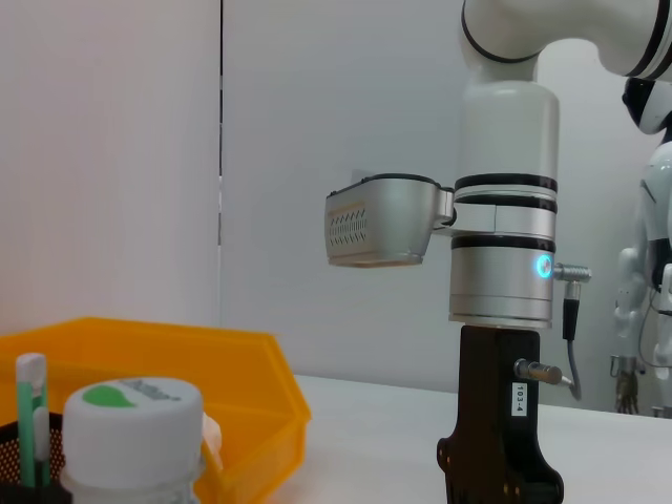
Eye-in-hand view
distance from the surface at (21, 166) to the surface at (324, 377):
446 mm.
depth gap the surface at (317, 305) vs the surface at (35, 78):
282 mm.
the surface at (324, 377) depth (from camera):
823 mm.
the surface at (35, 78) to the surface at (576, 79) straight line:
2157 mm.
measured depth of the surface at (251, 64):
833 mm.
